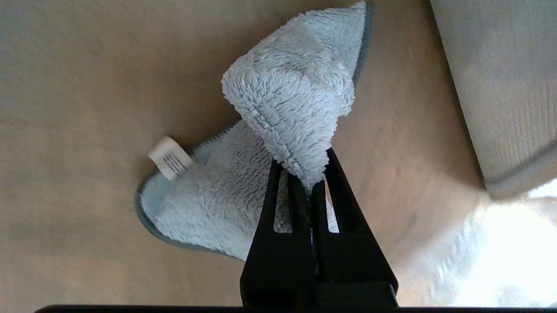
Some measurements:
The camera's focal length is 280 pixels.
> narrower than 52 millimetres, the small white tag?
yep
